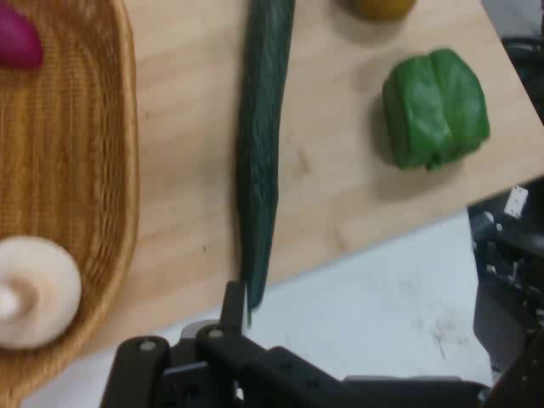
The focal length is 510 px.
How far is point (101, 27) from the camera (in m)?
0.42
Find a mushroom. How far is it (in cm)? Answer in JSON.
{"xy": [33, 293], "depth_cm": 34.9}
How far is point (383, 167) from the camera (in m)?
0.42
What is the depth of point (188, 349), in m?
0.13
